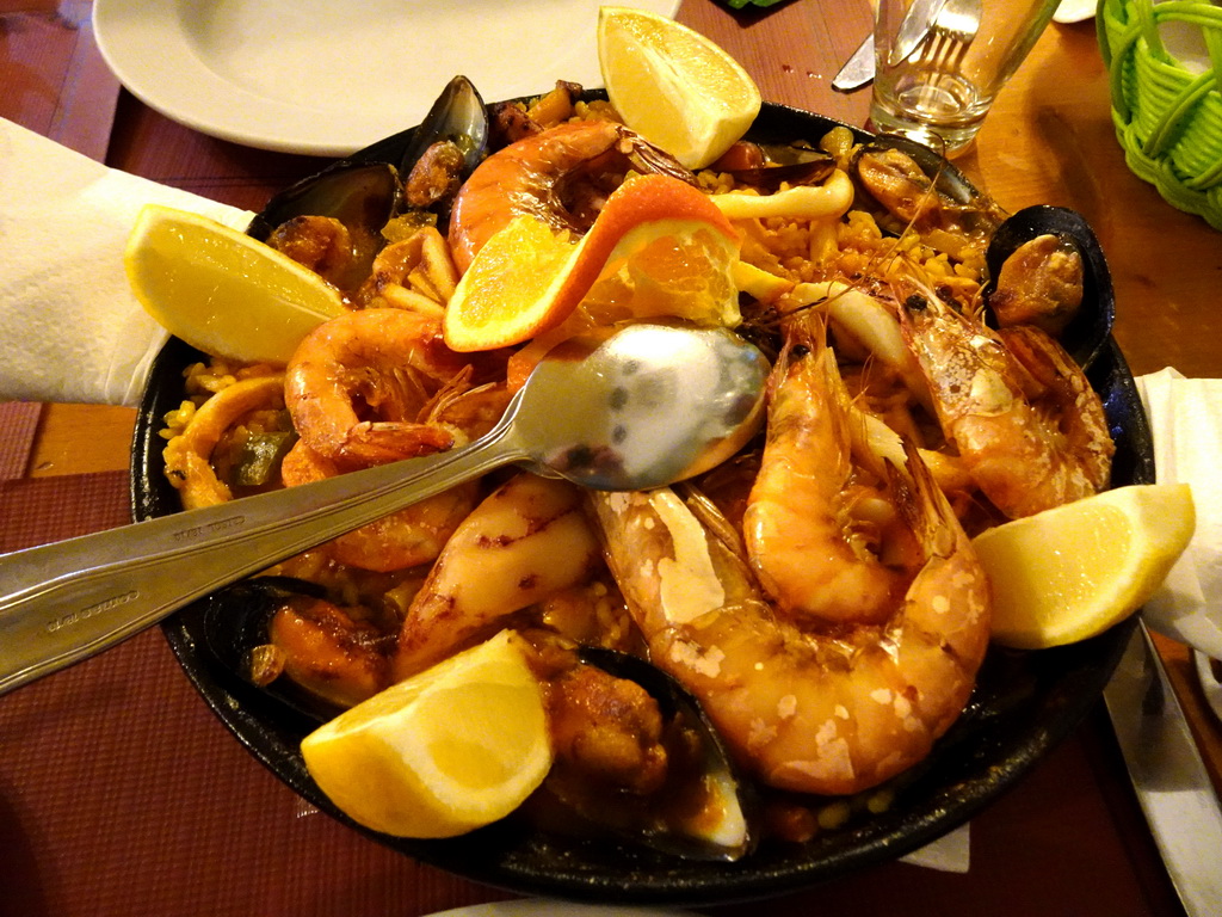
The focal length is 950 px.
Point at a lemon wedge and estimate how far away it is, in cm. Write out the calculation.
Pixel: (439, 746)
Endpoints: (326, 793), (542, 705)
Span in the image = √((542 − 326)² + (793 − 705)²) = 233 px
Physical span ≈ 5.2 cm
Distance = focal length × physical span ÷ span in the image = 950 × 5.2 ÷ 233 = 21.2 cm
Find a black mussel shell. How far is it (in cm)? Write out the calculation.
Pixel: (711, 755)
Endpoints: (628, 654), (735, 857)
Span in the image = √((735 − 628)² + (857 − 654)²) = 229 px
Physical span ≈ 5.6 cm
Distance = focal length × physical span ÷ span in the image = 950 × 5.6 ÷ 229 = 23.2 cm
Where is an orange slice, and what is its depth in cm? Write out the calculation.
Pixel: (617, 246)
Endpoints: (446, 307), (736, 237)
Span in the image = √((736 − 446)² + (307 − 237)²) = 298 px
Physical span ≈ 8.9 cm
Distance = focal length × physical span ÷ span in the image = 950 × 8.9 ÷ 298 = 28.4 cm
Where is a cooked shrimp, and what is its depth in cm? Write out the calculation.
Pixel: (792, 666)
Endpoints: (616, 578), (968, 693)
Span in the image = √((968 − 616)² + (693 − 578)²) = 370 px
Physical span ≈ 9.2 cm
Distance = focal length × physical span ÷ span in the image = 950 × 9.2 ÷ 370 = 23.6 cm
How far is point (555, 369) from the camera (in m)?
0.28
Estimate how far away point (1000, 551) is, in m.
0.26
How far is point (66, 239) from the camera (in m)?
0.33
